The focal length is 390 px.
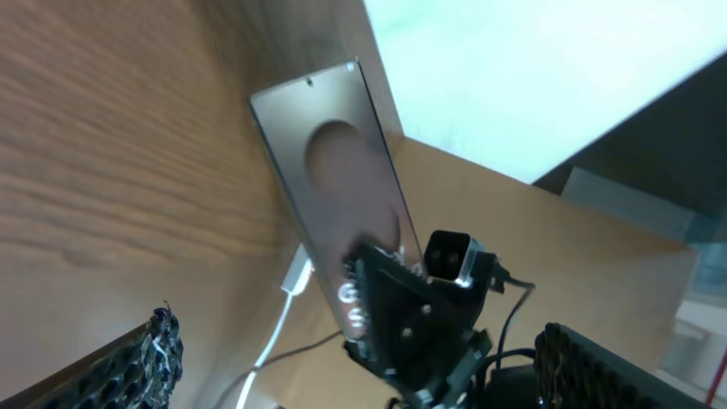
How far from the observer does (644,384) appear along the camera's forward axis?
0.206ft

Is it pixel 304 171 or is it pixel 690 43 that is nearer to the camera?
pixel 304 171

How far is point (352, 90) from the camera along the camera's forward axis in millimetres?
228

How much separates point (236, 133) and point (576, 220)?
2.905 feet

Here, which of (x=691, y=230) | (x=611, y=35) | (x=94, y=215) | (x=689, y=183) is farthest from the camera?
(x=691, y=230)

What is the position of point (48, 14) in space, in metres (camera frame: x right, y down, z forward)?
(-0.147, -0.088, 0.180)

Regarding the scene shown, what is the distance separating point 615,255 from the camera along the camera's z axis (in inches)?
36.41

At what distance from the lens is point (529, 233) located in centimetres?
97.1

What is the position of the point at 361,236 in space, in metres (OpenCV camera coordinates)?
(-0.001, 0.020, 0.246)

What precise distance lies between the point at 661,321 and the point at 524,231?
36.5 centimetres

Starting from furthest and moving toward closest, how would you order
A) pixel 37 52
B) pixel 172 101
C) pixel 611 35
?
1. pixel 611 35
2. pixel 172 101
3. pixel 37 52

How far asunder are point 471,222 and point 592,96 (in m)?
0.561

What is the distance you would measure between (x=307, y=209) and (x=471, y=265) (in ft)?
0.488

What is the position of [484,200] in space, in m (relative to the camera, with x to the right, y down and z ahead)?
(0.314, -0.011, 1.003)

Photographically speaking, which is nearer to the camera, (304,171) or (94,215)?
(304,171)

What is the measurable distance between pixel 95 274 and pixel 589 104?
556mm

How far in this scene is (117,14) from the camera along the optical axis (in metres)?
0.209

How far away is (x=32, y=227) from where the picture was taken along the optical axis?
0.215m

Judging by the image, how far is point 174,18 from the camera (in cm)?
24.3

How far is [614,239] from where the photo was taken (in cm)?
93.0

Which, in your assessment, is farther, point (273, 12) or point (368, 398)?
point (368, 398)

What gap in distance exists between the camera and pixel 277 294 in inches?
25.54

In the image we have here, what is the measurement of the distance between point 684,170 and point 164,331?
104.3 centimetres
